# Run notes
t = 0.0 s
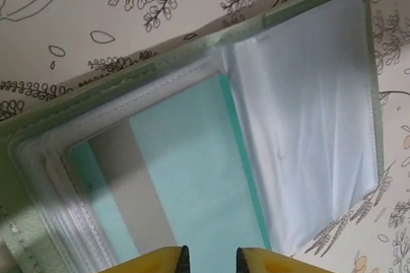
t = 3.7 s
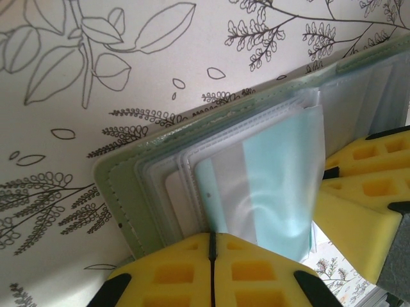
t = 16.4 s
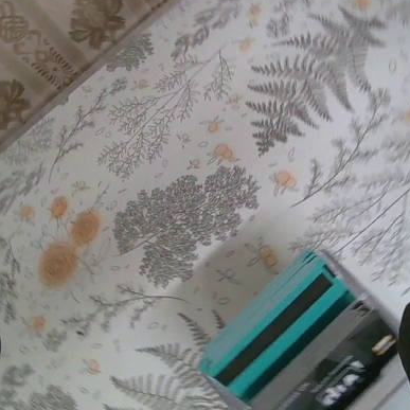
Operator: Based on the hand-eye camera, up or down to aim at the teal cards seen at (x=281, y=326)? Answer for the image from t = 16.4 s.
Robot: Head down to aim at the teal cards seen at (x=281, y=326).
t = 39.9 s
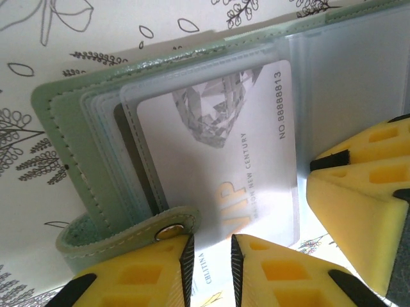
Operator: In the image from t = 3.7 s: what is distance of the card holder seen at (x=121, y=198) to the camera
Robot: It's about 76 millimeters away.
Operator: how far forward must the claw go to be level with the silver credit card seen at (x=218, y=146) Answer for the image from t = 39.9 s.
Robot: 8 millimeters forward.
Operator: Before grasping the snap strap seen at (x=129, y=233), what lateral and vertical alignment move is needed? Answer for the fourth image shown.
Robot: 26 millimeters to the left and 16 millimeters up, then it's aligned.
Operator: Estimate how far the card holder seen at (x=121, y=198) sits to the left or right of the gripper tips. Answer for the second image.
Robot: Looks like 28 millimeters to the left.
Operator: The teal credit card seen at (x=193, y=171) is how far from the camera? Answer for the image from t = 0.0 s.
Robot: About 131 millimeters from the camera.
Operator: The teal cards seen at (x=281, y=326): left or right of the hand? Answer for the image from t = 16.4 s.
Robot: Going by the photo, right.
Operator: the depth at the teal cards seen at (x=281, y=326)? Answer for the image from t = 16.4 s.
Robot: Estimated at 233 millimeters.
